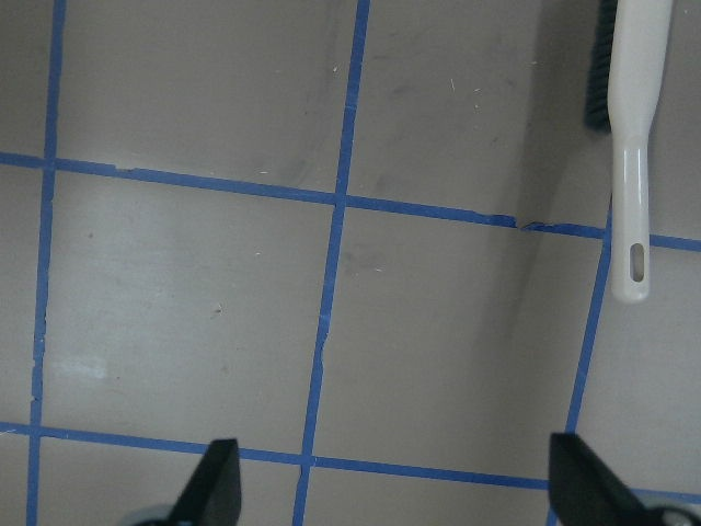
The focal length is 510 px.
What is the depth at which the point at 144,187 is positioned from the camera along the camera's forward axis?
0.43m

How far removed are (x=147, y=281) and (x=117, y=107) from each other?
14.6 centimetres

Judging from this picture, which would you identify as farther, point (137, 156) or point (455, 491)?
point (455, 491)

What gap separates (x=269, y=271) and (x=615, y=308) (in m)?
0.31

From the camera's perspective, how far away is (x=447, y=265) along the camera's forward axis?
0.45 m

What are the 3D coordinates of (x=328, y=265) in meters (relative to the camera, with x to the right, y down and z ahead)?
(-0.021, 0.001, 0.443)

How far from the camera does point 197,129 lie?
42.3 centimetres

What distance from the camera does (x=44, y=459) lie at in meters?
0.46

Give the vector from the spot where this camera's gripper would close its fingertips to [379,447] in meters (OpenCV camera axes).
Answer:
(0.013, 0.111, 0.308)

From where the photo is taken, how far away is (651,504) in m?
0.48

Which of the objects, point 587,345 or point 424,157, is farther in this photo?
point 587,345

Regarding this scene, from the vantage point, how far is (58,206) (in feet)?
1.41

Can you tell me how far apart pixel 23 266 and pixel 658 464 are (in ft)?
1.98

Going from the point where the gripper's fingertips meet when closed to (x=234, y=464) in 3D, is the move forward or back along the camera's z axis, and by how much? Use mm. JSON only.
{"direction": "back", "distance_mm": 19}

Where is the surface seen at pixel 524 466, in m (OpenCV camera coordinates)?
(0.161, 0.189, 0.475)

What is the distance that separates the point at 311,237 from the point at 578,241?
0.23 metres

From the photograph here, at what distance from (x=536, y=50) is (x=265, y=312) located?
0.32 meters

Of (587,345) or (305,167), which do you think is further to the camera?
(587,345)

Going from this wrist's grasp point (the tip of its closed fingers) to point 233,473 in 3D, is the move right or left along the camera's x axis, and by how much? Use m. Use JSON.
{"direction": "left", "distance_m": 0.045}

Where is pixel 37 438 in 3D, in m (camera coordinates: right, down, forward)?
(-0.285, 0.158, 0.459)

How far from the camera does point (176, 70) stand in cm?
41.6

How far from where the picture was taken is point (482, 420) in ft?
1.53

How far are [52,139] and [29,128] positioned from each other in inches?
0.80

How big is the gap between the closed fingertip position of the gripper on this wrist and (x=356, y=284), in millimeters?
288

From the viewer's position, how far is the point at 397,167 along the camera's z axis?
17.01 inches
